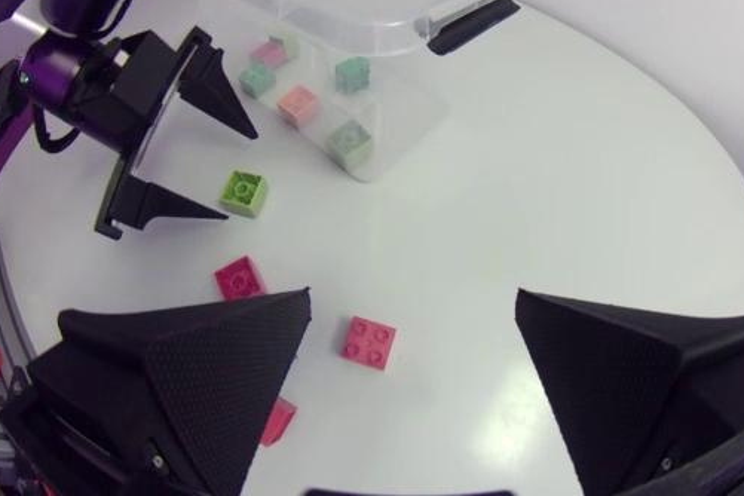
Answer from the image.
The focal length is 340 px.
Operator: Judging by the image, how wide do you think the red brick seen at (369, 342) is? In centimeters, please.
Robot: approx. 3 centimeters
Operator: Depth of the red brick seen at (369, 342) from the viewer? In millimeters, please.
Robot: approx. 219 millimeters
